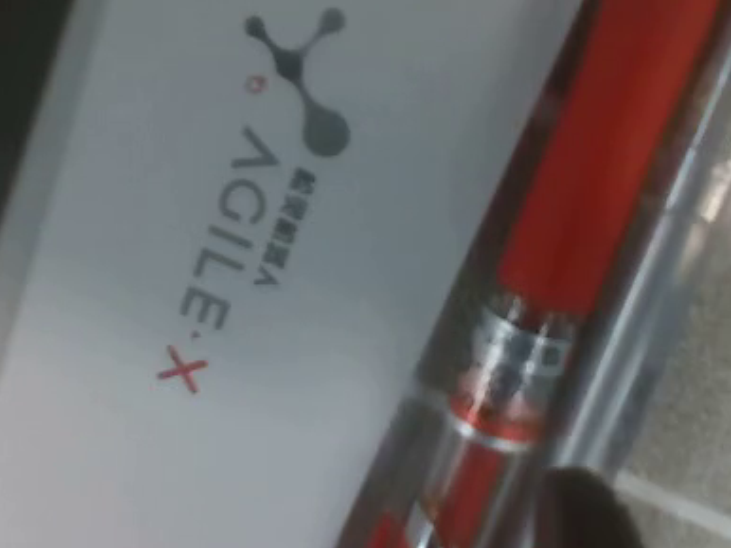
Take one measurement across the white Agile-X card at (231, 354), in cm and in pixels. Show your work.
Actual size ≈ 5.3 cm
Edge pixels: (19, 277), (392, 414)
Size in pixels = sqrt((392 - 19)^2 + (414 - 277)^2) = 397 px
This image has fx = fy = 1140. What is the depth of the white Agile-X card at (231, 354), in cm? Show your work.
Depth = focal length * actual size / size in pixels = 1140 * 5.3 / 397 = 15.2 cm
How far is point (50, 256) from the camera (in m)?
0.152
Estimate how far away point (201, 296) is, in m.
0.150
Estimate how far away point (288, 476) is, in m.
0.157
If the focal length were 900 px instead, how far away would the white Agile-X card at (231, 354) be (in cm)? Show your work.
Depth = focal length * actual size / size in pixels = 900 * 5.3 / 397 = 12.0 cm
